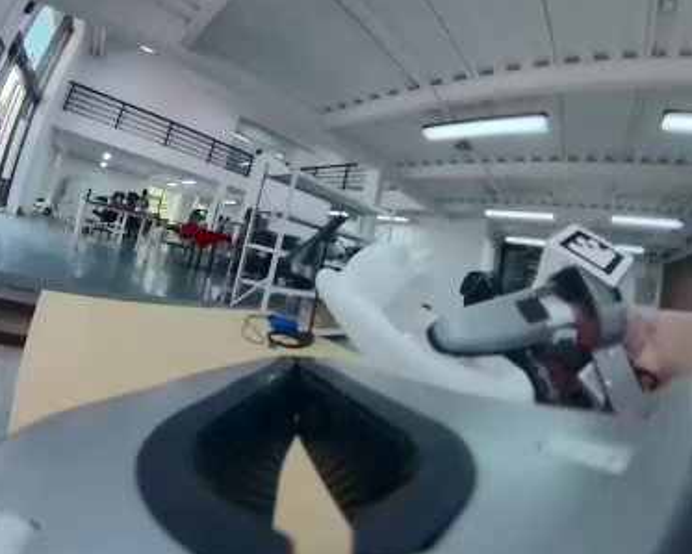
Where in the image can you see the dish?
[407,306]

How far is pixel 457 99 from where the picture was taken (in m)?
2.076

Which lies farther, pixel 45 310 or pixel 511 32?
pixel 511 32

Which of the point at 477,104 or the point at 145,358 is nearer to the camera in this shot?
the point at 145,358

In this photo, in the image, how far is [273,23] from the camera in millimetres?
1580

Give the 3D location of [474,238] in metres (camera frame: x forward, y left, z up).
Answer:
(5.608, -2.629, 0.725)

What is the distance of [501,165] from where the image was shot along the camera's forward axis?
350.0 centimetres

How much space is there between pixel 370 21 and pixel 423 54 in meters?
0.560

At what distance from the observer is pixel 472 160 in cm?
370.4

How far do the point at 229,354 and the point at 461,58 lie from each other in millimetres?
2522

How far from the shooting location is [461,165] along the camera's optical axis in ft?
12.634

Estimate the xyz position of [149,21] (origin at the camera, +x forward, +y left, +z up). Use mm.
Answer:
(1313, 1547, 2079)

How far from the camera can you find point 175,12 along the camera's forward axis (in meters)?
1.378

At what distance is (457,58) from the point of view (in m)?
1.784

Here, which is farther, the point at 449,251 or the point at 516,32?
the point at 449,251

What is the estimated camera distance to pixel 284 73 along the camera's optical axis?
7.490 ft

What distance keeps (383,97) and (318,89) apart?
0.700 m

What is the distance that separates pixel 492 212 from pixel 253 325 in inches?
193.09
